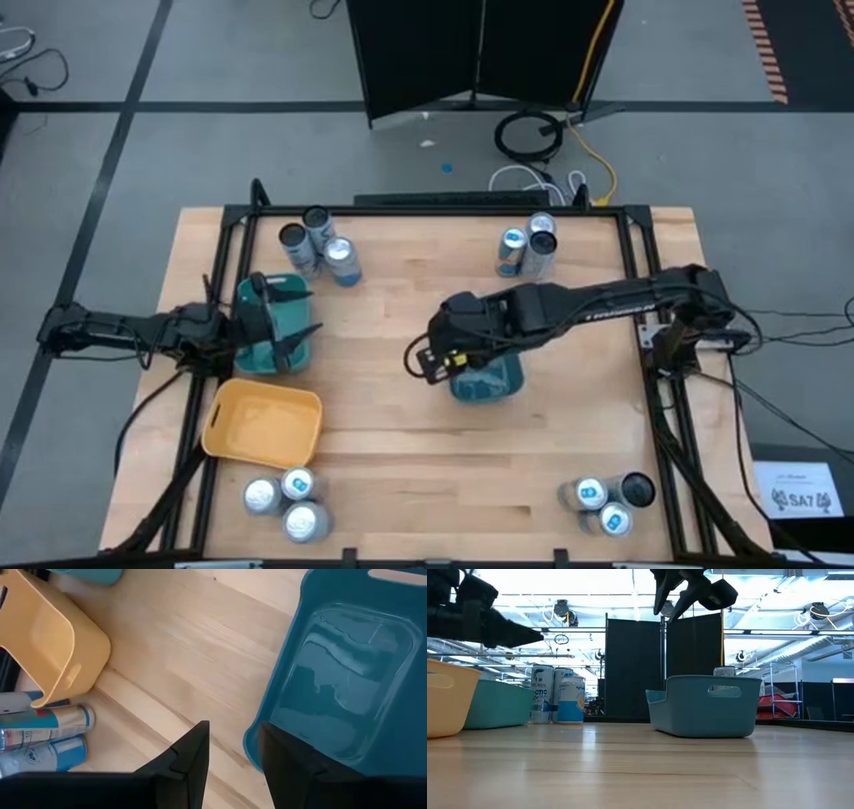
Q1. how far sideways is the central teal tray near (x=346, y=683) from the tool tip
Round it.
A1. For the central teal tray near (x=346, y=683): 14 centimetres right.

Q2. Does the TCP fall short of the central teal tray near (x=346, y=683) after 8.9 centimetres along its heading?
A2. Yes.

